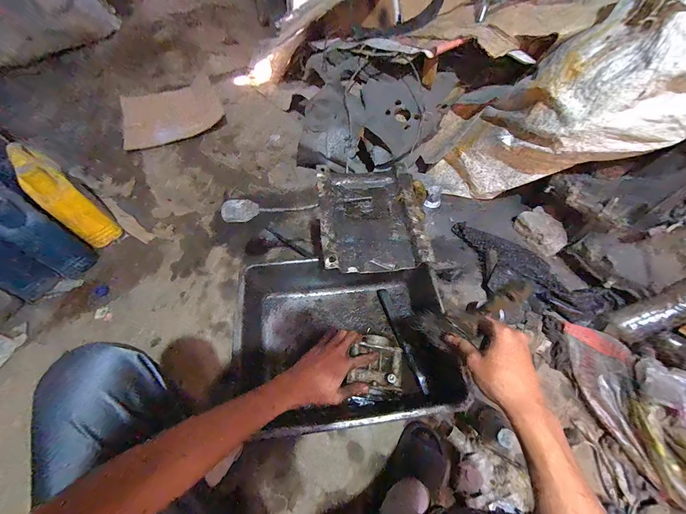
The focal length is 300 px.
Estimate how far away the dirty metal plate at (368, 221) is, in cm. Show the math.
Opposite edges: (317, 218), (424, 218)
Physical size across the line of sight ≈ 19.4 cm
Apparent size = 424 - 317 = 107 px
Distance = focal length * physical size / apparent size = 300 * 19.4 / 107 = 54.4 cm
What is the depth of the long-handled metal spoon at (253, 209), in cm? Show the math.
Opposite edges: (220, 207), (317, 206)
Physical size across the line of sight ≈ 18.1 cm
Apparent size = sqrt((317 - 220)^2 + (207 - 206)^2) = 97 px
Distance = focal length * physical size / apparent size = 300 * 18.1 / 97 = 56.0 cm
